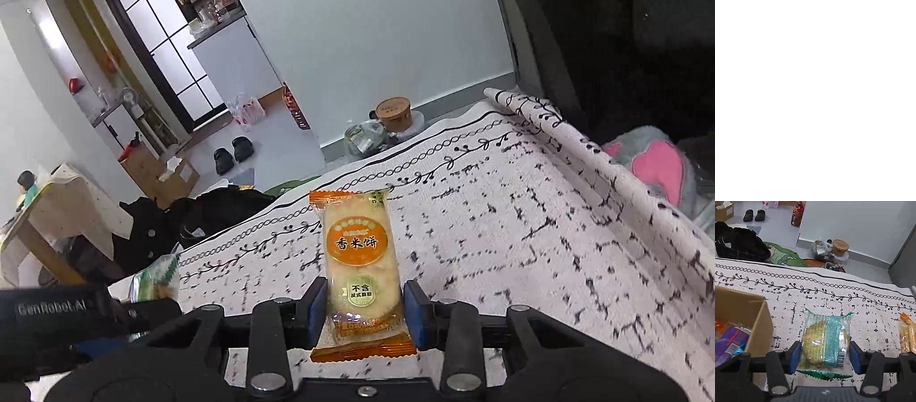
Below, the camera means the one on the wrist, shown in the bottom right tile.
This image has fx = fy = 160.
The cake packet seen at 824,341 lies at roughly 13.4 centimeters from the camera.
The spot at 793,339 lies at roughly 26.4 centimeters from the camera.
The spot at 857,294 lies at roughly 35.3 centimeters from the camera.
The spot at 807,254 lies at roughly 121.0 centimeters from the camera.
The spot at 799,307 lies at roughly 31.1 centimeters from the camera.
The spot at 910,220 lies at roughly 96.3 centimeters from the camera.
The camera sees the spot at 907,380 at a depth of 5.6 centimeters.
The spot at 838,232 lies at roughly 117.1 centimeters from the camera.
